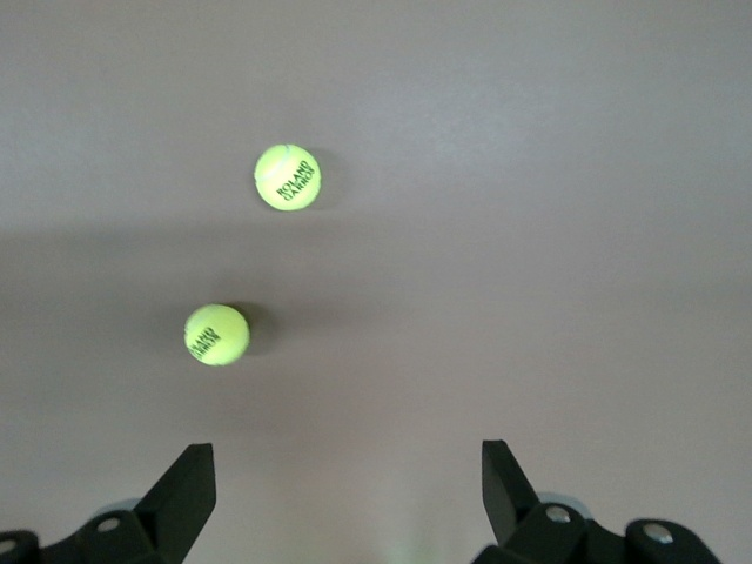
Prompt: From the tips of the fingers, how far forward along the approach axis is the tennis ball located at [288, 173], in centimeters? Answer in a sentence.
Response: In the gripper's forward direction, the gap from the tips to the tennis ball located at [288, 173] measures 31.0 cm.

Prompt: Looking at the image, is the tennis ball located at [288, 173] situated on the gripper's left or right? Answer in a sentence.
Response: The tennis ball located at [288, 173] is positioned to the gripper's left.

